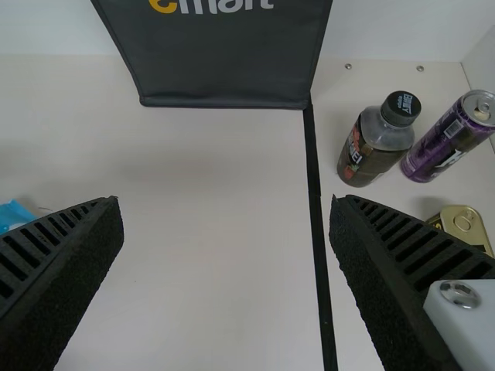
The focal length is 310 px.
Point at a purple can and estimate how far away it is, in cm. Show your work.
Location: (448, 139)
Edge pixels: (438, 120), (464, 154)
Size in pixels = √((464 - 438)² + (154 - 120)²) = 43 px
Physical size ≈ 5.7 cm
Distance = focal length · physical size / size in pixels = 310 · 5.7 / 43 = 41.1 cm
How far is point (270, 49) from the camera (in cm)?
43.6
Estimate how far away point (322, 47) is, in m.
0.59
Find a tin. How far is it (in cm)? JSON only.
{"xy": [464, 224], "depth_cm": 41.1}
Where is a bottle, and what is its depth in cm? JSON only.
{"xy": [374, 143], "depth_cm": 37.5}
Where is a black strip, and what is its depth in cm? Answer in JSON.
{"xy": [317, 233], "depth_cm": 45.0}
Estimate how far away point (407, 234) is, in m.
0.09
